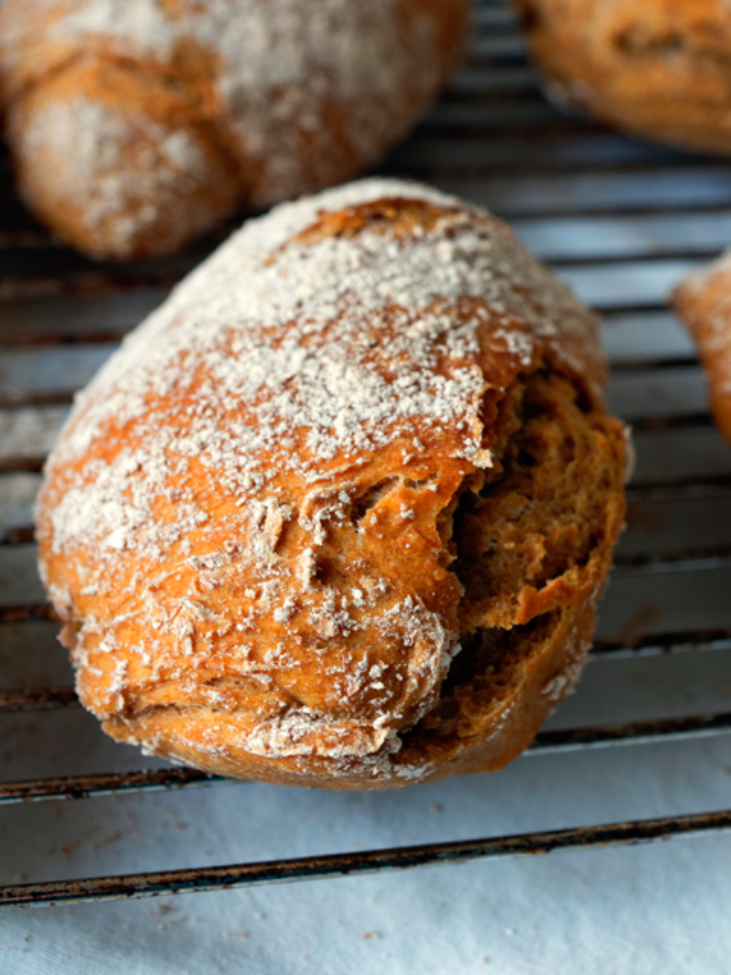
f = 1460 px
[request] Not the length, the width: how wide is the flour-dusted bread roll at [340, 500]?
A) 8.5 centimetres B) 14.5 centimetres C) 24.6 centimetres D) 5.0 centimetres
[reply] A) 8.5 centimetres
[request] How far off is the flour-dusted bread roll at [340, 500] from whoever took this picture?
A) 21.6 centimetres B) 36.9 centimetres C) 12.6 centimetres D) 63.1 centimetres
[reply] A) 21.6 centimetres
